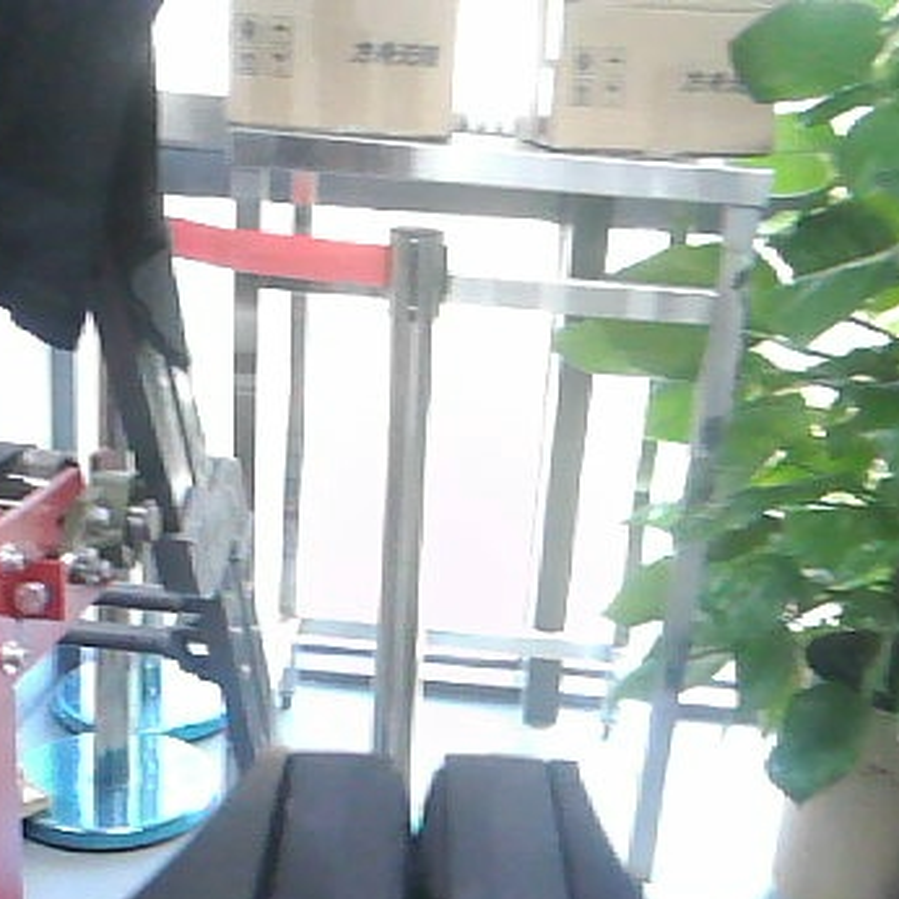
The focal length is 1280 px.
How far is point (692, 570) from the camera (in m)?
1.48
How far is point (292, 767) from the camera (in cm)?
11.0
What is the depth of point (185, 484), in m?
0.86
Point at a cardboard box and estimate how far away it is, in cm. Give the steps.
Pixel: (352, 66)
Opposite edges: (232, 68), (453, 68)
Apparent size = 453 − 232 = 221 px
True size ≈ 24.5 cm
Depth = focal length × true size ÷ apparent size = 1280 × 24.5 ÷ 221 = 141.9 cm
